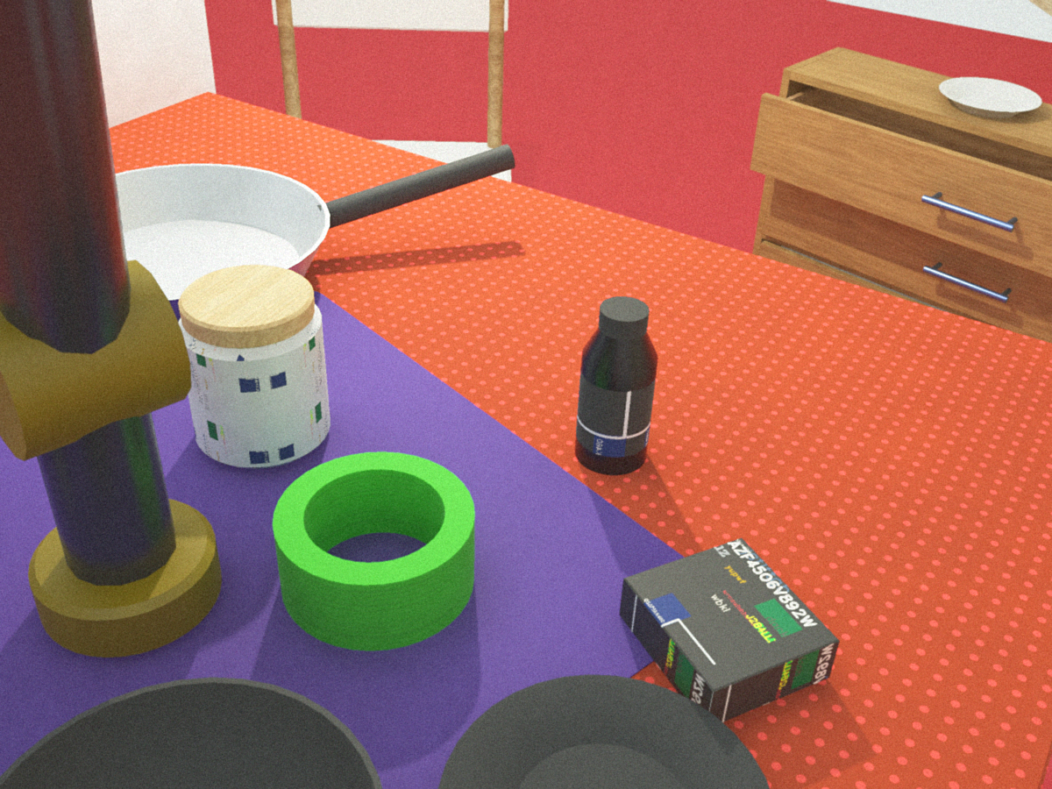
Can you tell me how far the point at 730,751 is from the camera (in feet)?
1.69

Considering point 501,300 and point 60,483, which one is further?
point 501,300

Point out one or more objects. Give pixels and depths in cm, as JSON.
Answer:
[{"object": "box", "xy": [727, 629], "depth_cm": 55.7}, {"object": "jar", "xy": [255, 366], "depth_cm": 64.5}]

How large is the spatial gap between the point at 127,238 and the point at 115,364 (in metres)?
0.49

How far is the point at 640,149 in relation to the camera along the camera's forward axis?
3.32m

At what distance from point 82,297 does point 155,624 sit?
18.5 centimetres

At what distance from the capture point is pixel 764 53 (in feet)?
13.55

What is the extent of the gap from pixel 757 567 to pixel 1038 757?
0.16m

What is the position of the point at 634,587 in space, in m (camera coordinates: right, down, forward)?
(0.057, 0.102, 0.579)

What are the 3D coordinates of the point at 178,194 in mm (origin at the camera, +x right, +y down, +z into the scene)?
(-305, -176, 964)

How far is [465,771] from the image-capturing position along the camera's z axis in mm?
502

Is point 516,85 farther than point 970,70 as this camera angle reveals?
No

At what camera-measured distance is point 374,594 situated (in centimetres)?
55.2

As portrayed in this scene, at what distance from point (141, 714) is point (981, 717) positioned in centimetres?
40.6

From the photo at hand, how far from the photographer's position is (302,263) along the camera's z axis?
2.754ft

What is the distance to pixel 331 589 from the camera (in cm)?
55.3

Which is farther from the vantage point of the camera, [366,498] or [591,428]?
[591,428]

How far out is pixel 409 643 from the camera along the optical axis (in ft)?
1.90
